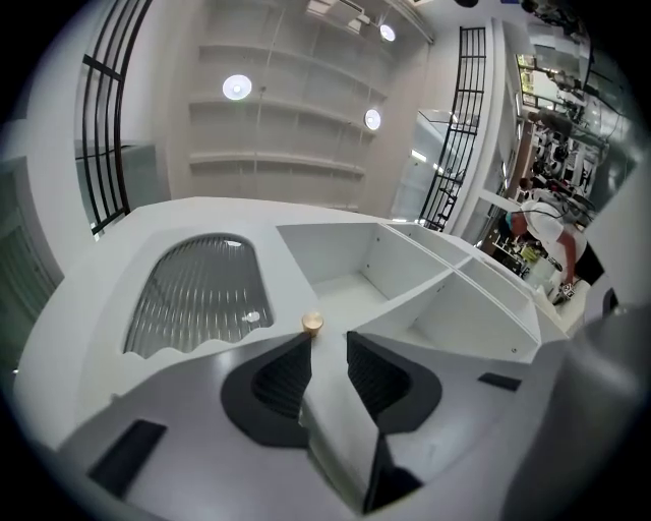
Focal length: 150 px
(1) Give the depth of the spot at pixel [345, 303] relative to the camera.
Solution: 0.52 metres
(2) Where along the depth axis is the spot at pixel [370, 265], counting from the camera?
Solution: 0.63 metres
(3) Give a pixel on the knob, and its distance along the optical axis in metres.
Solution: [312, 325], 0.13 metres
